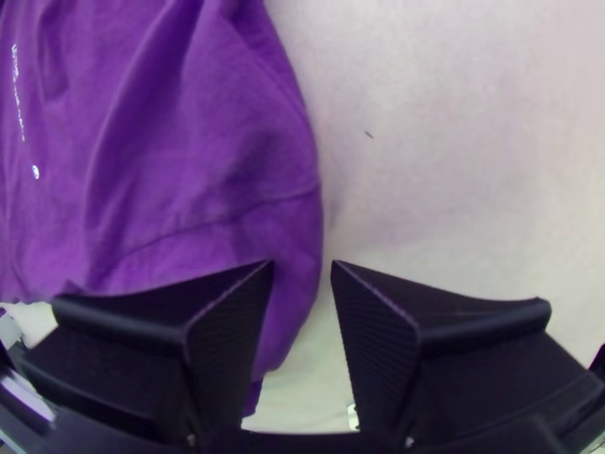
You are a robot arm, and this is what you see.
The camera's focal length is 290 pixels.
How far back from the lens is pixel (324, 82)?
Options: 40.3 cm | 9.5 cm | 4.6 cm | 19.6 cm
9.5 cm
What's the depth of the purple t-shirt at (193, 168) in this frame?
Options: 11.0 cm | 18.8 cm
11.0 cm
is pixel (504, 97) behind pixel (68, 108) depth-wise
Options: Yes | No
No
Would you say pixel (75, 129) or pixel (159, 370) is farther from the camera?
Options: pixel (75, 129) | pixel (159, 370)
pixel (75, 129)
